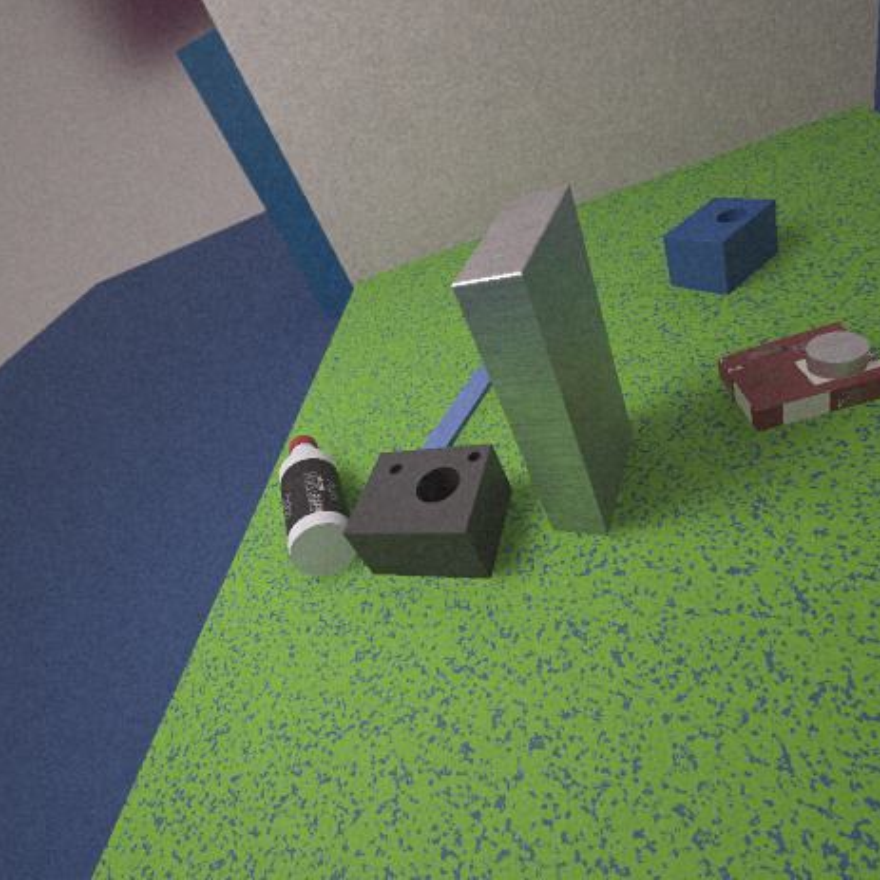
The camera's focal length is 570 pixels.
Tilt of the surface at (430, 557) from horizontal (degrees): 90°
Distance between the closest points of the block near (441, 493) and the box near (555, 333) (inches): 1.6 inches
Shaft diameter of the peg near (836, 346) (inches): 1.4 inches
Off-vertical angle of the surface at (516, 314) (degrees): 0°
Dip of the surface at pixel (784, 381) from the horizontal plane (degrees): 0°
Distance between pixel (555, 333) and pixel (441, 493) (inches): 7.2 inches
